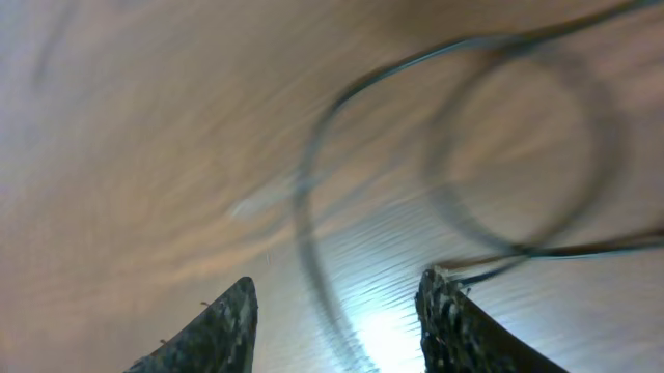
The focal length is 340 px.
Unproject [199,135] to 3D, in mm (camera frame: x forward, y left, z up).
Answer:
(280, 108, 42)

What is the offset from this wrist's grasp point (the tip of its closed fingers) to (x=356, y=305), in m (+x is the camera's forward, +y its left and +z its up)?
(0.161, -0.021, -0.057)

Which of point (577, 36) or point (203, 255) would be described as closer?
point (577, 36)

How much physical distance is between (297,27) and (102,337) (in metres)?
0.357

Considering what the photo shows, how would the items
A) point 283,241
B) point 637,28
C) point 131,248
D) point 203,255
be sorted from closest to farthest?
point 637,28, point 283,241, point 203,255, point 131,248

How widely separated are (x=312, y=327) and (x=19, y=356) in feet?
1.223

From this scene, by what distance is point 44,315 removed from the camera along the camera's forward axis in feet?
1.198

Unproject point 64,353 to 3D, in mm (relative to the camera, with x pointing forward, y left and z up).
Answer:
(363, 287, -184)

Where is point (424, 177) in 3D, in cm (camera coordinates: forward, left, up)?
(23.0, -6.6, 0.5)

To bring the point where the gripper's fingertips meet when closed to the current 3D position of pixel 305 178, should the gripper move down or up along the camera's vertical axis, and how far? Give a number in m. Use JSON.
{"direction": "up", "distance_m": 0.040}

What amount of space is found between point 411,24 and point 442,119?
2.63 inches

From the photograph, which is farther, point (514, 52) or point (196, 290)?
point (196, 290)

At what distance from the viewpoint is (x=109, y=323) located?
13.28 inches

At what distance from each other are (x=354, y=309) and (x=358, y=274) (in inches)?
1.12

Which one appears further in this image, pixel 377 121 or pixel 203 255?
pixel 203 255

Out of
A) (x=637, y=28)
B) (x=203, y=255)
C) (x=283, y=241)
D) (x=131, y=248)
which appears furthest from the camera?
(x=131, y=248)

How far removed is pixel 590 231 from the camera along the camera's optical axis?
204mm

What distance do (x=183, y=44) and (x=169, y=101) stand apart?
0.048 m

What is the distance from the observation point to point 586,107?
0.198 meters

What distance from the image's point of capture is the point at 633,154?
19.3cm

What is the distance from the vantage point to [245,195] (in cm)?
27.4

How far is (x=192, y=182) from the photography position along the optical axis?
28.8 cm

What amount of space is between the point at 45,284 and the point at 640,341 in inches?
20.44

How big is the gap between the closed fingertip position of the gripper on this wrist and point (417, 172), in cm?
15.6

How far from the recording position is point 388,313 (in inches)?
9.79

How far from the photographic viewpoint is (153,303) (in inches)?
12.46

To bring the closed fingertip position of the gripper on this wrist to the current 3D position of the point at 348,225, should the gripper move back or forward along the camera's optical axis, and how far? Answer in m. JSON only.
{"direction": "forward", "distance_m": 0.156}
